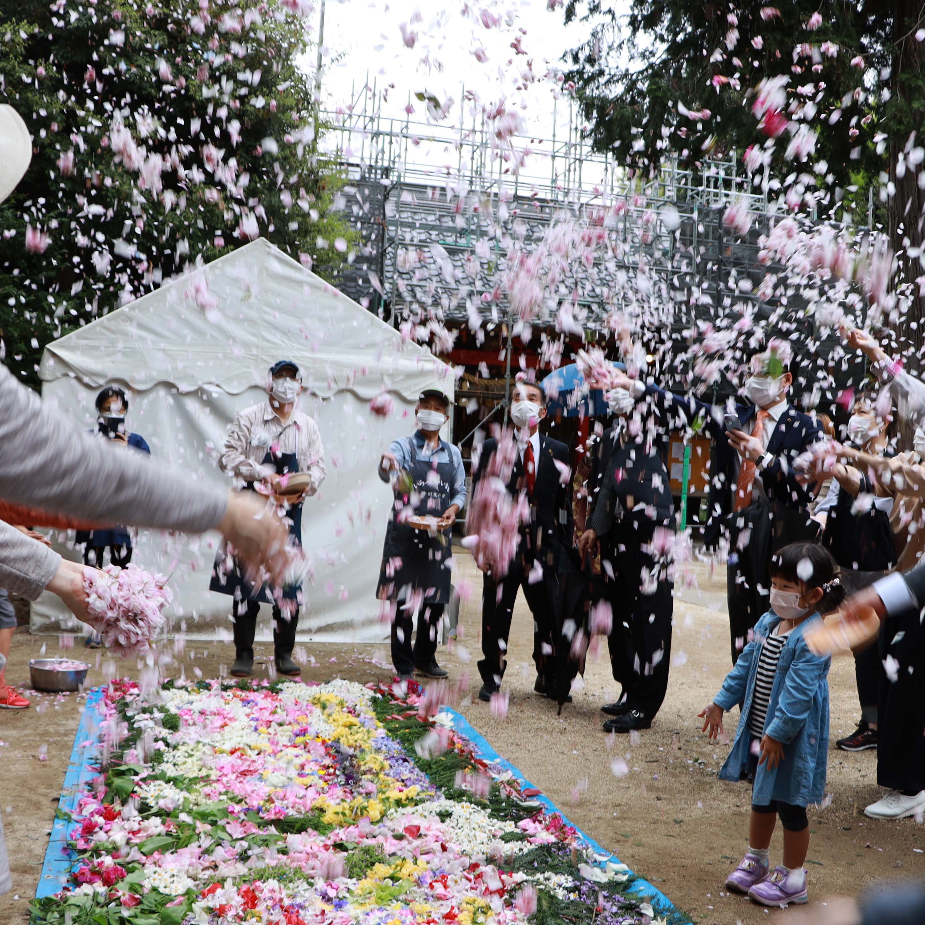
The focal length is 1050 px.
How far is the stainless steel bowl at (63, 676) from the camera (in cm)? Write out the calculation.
Endpoints: (29, 666), (90, 666)
Physical size ~ 37.7 cm
Size in pixels = 90 - 29 = 61 px
Depth = focal length * physical size / size in pixels = 1050 * 37.7 / 61 = 648.9 cm
